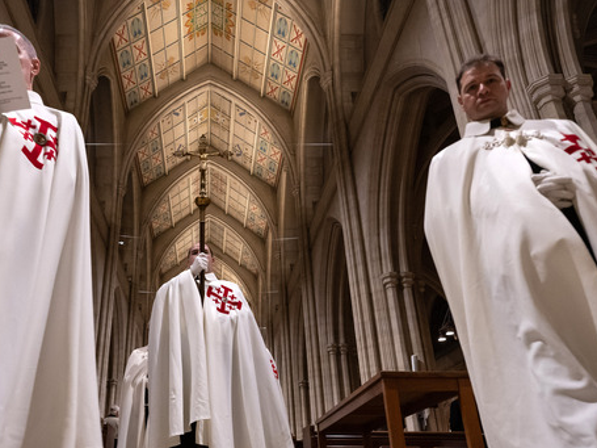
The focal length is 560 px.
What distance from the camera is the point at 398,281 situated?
10025 millimetres

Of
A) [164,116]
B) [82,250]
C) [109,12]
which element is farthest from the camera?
[164,116]

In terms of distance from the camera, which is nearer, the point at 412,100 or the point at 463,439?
the point at 463,439

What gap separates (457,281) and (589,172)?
1.77ft

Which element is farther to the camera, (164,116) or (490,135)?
(164,116)

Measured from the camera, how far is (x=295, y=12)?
12.8m

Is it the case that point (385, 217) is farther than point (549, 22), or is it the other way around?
point (385, 217)

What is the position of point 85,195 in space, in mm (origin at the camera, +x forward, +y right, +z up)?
(1862, -735, 100)

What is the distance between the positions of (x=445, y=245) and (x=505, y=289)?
0.43 m

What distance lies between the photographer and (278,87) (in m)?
16.0

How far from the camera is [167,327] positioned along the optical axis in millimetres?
3588

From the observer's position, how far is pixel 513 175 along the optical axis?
1925mm

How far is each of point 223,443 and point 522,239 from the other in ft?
7.25

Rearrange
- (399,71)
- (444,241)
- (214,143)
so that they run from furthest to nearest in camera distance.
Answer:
(214,143)
(399,71)
(444,241)

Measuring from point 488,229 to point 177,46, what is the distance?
14821 millimetres

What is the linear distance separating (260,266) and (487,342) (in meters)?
20.3

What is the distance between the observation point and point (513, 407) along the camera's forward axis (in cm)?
170

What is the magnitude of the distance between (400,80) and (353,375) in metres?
8.87

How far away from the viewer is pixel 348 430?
207 inches

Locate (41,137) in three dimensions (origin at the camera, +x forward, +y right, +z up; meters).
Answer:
(1.74, -0.84, 0.28)

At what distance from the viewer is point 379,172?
10734 mm

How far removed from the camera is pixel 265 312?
22.6 meters

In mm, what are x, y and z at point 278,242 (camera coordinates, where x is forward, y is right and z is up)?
(19023, -736, -625)
